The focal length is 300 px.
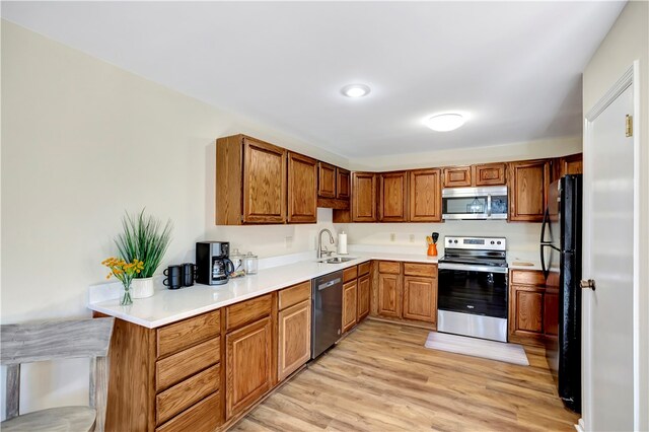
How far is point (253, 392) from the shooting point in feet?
7.11

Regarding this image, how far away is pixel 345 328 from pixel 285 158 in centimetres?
201

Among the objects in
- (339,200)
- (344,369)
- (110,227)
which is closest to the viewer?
(110,227)

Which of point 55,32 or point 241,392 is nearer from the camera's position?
point 55,32

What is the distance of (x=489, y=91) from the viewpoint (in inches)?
93.0

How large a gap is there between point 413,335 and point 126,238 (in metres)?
3.17

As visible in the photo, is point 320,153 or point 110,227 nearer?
point 110,227

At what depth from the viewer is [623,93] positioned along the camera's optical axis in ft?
4.75

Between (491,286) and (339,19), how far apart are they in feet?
10.5

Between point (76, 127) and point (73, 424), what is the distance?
5.21 ft

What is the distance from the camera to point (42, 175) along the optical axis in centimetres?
167

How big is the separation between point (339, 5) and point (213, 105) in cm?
163

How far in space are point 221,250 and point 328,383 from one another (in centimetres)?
144

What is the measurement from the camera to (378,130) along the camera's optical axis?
11.1 ft

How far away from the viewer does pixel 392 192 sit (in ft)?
14.2

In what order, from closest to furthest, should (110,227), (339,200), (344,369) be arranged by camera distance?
(110,227), (344,369), (339,200)

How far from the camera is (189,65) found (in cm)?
199

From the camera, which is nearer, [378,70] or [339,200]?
[378,70]

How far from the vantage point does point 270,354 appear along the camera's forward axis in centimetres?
235

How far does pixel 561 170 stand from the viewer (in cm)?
331

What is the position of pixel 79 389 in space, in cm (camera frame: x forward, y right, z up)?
(179, -146, -104)

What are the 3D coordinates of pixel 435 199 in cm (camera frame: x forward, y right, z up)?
(405, 150, 23)

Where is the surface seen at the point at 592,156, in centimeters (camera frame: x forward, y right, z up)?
(183, 164, 36)
